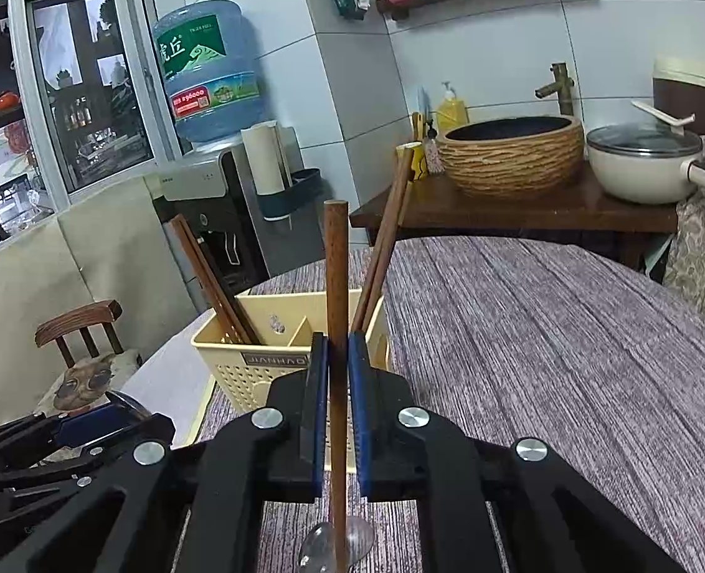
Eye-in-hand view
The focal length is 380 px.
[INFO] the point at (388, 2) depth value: 93.9 cm.
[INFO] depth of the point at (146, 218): 100.2 cm.
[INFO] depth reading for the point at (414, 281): 58.7 cm.
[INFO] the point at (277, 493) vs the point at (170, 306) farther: The point at (170, 306).
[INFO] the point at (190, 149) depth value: 111.0 cm.
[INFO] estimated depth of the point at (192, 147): 110.9 cm.
